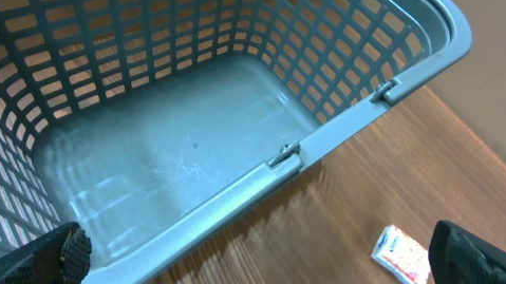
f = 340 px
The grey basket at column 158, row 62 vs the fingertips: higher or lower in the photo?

Higher.

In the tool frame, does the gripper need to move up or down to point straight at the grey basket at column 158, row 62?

Down.

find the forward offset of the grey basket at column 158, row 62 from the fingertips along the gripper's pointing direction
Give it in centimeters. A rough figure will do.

Approx. 40 centimeters.

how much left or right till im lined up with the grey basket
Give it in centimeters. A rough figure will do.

Left by 14 centimeters.

